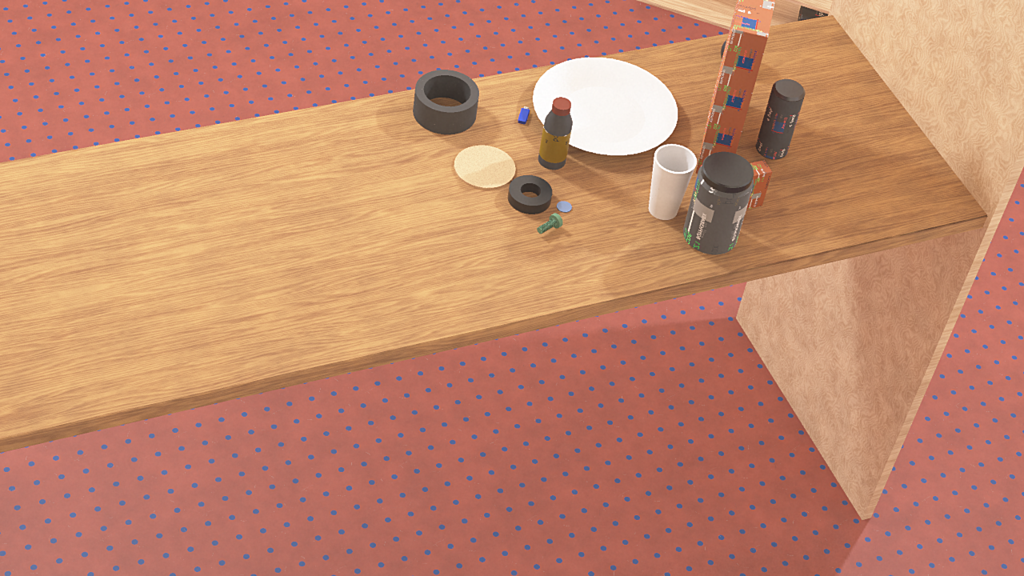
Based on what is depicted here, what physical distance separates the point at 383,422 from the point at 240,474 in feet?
0.99

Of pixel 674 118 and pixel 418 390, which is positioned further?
pixel 418 390

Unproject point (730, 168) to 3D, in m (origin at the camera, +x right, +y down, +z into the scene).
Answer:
(0.327, -0.179, 2.775)

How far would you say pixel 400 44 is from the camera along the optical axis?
4.39m

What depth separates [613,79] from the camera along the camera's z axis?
3098 millimetres

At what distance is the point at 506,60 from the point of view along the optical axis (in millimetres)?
4393

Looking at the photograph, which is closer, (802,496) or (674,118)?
(674,118)

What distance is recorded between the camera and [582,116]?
119.47 inches

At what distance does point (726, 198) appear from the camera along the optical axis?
276.0 centimetres

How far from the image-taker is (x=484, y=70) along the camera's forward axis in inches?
171.59

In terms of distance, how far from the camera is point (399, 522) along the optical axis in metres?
3.45

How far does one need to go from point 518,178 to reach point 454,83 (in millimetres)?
223

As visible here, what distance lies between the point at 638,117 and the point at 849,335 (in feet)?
2.33

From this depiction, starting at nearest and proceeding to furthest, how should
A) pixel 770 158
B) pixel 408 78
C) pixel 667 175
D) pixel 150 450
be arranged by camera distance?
1. pixel 667 175
2. pixel 770 158
3. pixel 150 450
4. pixel 408 78

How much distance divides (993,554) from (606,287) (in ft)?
3.99

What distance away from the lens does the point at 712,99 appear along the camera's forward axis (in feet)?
9.98

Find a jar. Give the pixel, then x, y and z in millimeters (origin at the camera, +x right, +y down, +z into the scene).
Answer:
(718, 203), at (309, -126, 2770)

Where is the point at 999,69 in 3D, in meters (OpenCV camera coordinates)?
(0.757, -0.340, 2.882)
